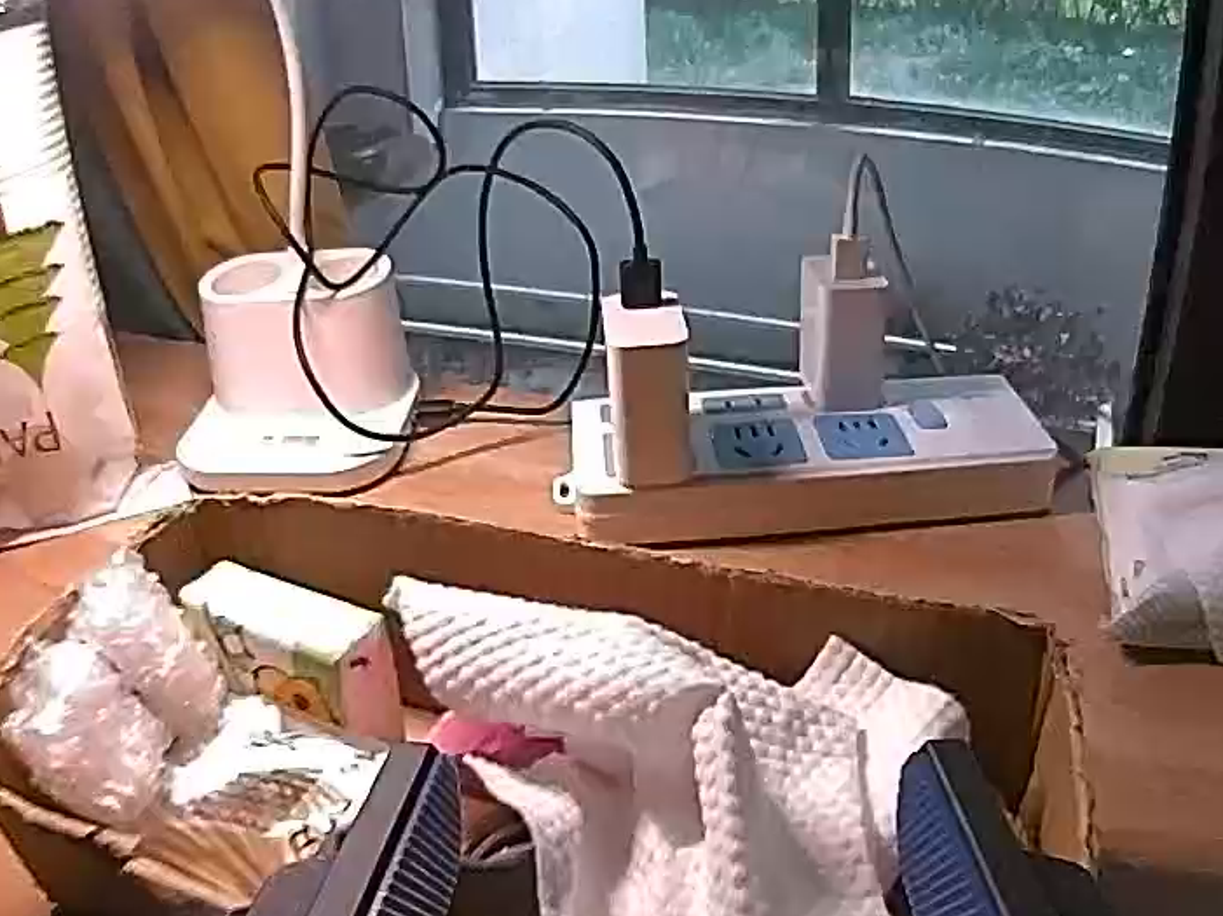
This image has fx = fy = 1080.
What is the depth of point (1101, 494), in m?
0.398
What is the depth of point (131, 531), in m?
0.411
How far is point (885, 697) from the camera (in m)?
0.249
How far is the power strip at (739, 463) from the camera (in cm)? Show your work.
Physical size: about 19.2 cm
Edges: (566, 474), (1054, 445)
Apparent size = sqrt((1054 - 566)^2 + (474 - 445)^2) = 489 px
Depth = focal length * physical size / apparent size = 1080 * 19.2 / 489 = 42.4 cm
